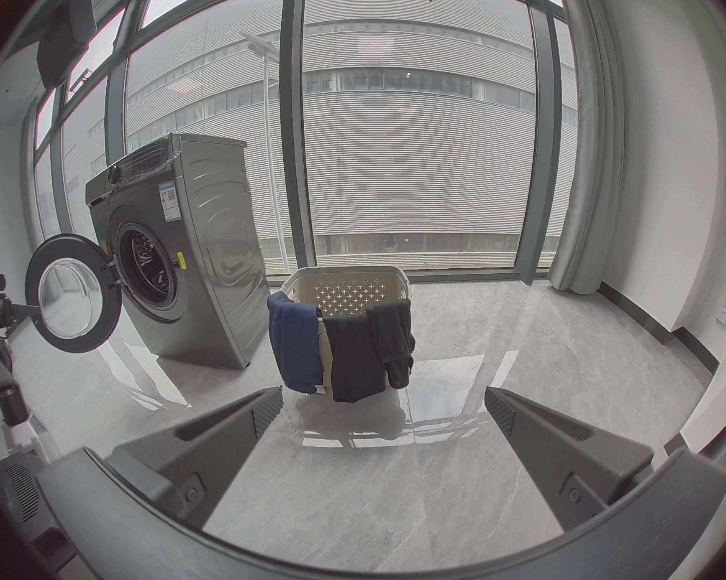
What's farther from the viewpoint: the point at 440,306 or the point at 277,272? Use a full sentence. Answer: Between the point at 440,306 and the point at 277,272, the greater distance from the camera belongs to the point at 277,272.
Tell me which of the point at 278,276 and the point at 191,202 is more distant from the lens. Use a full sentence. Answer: Between the point at 191,202 and the point at 278,276, the one that lies farther from the camera is the point at 278,276.
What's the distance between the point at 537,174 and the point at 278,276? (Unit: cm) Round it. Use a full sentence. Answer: A string stretched from the point at 537,174 to the point at 278,276 would measure 188 cm.
